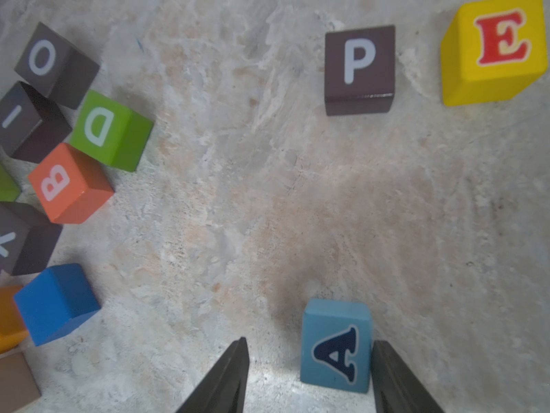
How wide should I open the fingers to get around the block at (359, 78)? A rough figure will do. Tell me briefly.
Best guess: 3 cm.
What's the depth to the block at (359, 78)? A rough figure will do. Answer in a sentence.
The camera is 10 cm from the block at (359, 78).
